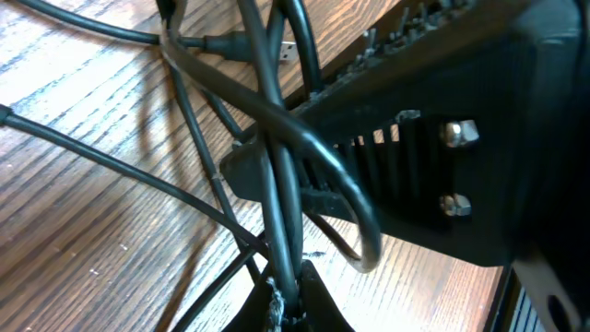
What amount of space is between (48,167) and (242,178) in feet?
0.251

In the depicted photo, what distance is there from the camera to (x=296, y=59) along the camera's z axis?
0.169 metres

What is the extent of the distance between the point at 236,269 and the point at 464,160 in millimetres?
118

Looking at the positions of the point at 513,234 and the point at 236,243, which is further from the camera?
the point at 236,243

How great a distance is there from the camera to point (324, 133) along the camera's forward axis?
6.8 cm

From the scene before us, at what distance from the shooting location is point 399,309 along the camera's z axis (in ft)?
0.707

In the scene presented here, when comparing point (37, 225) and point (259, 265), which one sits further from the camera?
point (259, 265)

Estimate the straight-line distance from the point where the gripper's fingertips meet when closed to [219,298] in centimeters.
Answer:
6.6

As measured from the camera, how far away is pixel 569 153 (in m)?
0.053

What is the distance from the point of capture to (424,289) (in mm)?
233

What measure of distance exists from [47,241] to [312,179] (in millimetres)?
100

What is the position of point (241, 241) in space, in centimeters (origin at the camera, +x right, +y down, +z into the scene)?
(-2.7, 3.7, 14.8)

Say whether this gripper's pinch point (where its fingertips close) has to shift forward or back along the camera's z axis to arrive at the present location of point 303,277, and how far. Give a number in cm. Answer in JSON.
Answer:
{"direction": "back", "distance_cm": 1.8}

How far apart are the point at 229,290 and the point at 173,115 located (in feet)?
0.284

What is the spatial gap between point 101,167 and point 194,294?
0.224 feet

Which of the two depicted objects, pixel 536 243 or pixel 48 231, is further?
pixel 48 231

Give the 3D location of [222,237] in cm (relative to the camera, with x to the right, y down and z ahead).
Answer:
(-3.5, 3.4, 14.4)

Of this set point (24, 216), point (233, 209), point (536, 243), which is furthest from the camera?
point (233, 209)

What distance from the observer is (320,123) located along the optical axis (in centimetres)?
6.7

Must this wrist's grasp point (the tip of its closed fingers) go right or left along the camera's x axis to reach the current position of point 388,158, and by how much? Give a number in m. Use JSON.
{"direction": "right", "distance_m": 0.024}

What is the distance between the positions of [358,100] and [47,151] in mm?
113

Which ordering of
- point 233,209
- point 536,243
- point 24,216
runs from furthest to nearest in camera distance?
point 233,209 > point 24,216 > point 536,243

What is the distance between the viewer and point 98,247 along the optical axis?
0.116 metres

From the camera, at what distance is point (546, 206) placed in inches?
2.42

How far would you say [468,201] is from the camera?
66mm

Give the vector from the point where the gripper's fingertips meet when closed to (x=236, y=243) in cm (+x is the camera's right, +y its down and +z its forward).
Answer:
(-2.8, 0.4, 5.2)

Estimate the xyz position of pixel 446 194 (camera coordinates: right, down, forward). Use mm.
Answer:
(35, 6, 70)
